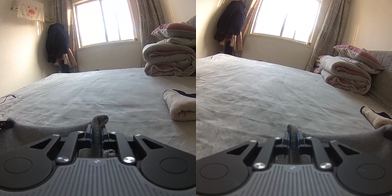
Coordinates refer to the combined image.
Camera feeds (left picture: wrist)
Question: The folded cream garment seen at (192, 107) is how far from the camera? In m, please. Number only.
Answer: 0.23

Question: Judging by depth only, is the spot at pixel (110, 32) nearer to the viewer than the spot at pixel (16, 111)? Return a boolean.
Answer: False

Question: Estimate the distance that separates the rolled quilt seen at (169, 60) and the folded cream garment seen at (192, 107). In m, please. Number only.
Answer: 0.68

Question: So how much further back is the spot at pixel (123, 6) than the rolled quilt seen at (169, 60), then? In m, please. Number only.
Answer: 1.17

Question: need distance the spot at pixel (111, 94) to the spot at pixel (65, 69)
In m, please. Number only.
Answer: 2.32

Question: which is deeper the spot at pixel (111, 94) or the spot at pixel (65, 69)
Answer: spot at pixel (65, 69)

